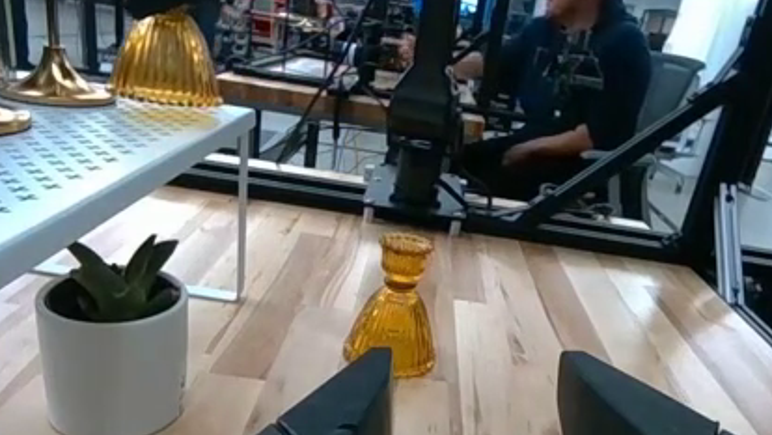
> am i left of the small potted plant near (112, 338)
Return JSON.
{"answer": false}
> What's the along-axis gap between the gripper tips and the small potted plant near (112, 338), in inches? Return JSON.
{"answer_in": 7.3}
